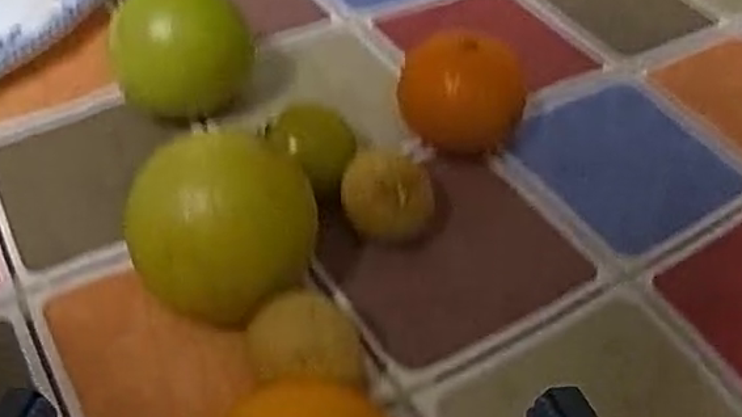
Question: If tape were laid horizontally from the left edge of the picture, which would it reach using less tape, the large green fruit located at column 216, row 213 or the orange located at column 458, row 88?
Answer: the large green fruit

Question: Measuring each object's horizontal distance from the right edge of the image, which is farther, the orange located at column 458, row 88 or the large green fruit located at column 216, row 213?
Answer: the large green fruit

